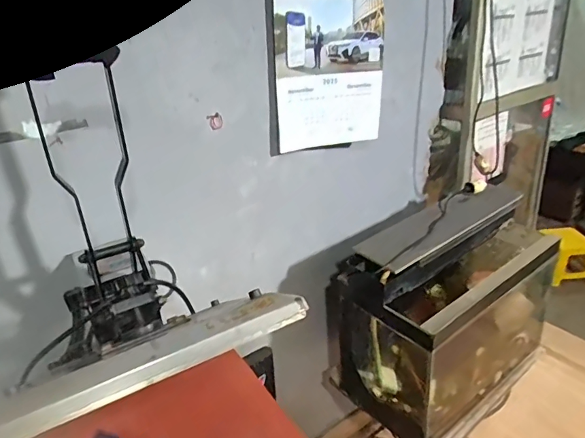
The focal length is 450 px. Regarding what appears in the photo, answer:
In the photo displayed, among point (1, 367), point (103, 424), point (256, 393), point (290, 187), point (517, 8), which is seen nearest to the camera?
point (103, 424)

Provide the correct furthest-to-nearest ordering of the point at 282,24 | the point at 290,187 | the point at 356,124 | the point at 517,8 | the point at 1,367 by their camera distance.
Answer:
the point at 517,8, the point at 290,187, the point at 356,124, the point at 282,24, the point at 1,367

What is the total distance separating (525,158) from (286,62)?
1.625 meters

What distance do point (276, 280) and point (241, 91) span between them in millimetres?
569

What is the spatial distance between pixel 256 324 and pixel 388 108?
97.9 centimetres

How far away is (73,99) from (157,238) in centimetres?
35.8

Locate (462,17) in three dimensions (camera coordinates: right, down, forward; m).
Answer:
(0.522, -0.620, 1.383)

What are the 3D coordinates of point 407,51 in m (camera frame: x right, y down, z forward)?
(0.342, -0.503, 1.346)

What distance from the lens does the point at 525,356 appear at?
60.56 inches

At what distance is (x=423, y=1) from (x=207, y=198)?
86.5 cm

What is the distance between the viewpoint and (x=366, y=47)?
113.1 cm

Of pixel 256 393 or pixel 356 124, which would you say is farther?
pixel 356 124

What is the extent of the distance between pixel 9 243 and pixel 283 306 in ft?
2.033

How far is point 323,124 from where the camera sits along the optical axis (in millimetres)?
1184

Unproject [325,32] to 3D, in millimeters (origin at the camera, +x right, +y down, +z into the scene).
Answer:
(80, -456, 1085)

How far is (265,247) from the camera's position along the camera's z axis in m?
1.326

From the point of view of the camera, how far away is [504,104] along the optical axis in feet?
5.652

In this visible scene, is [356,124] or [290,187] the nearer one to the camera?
[356,124]

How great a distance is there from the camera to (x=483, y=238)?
1.474 metres

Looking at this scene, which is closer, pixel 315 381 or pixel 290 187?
pixel 290 187

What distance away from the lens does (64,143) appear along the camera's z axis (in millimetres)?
862

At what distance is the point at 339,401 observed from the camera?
161.8 centimetres

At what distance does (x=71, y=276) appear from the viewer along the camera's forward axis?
939mm
